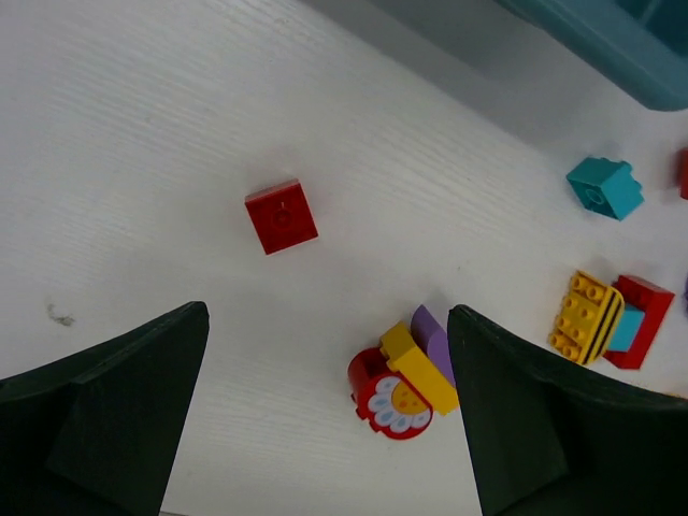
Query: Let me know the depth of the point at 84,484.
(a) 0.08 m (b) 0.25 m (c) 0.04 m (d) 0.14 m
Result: (a) 0.08 m
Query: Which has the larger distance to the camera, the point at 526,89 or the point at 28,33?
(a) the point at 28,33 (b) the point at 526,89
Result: (b) the point at 526,89
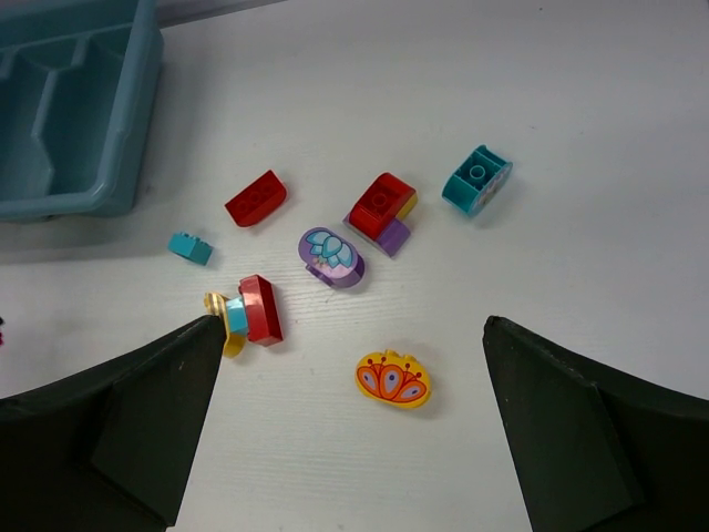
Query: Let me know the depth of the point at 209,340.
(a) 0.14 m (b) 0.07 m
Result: (a) 0.14 m
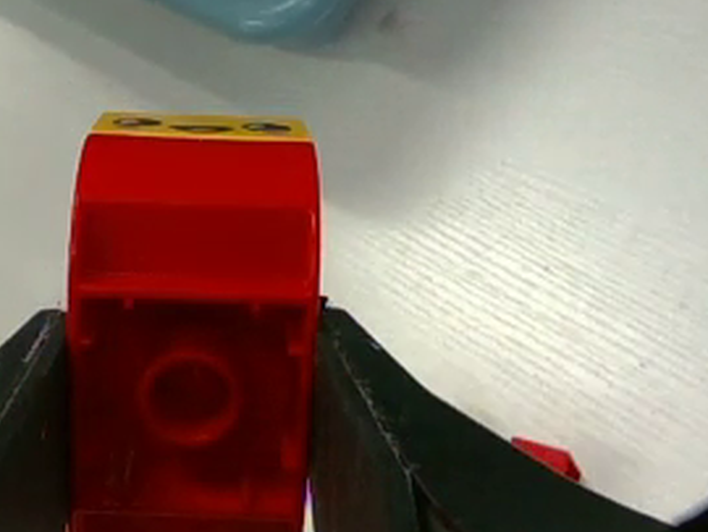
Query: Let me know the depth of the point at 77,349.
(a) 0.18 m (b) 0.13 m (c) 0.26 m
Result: (b) 0.13 m
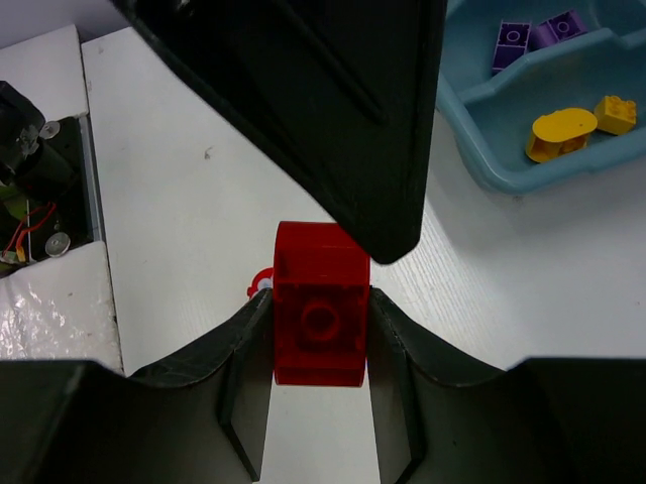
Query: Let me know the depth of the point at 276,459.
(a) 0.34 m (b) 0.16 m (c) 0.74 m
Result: (a) 0.34 m
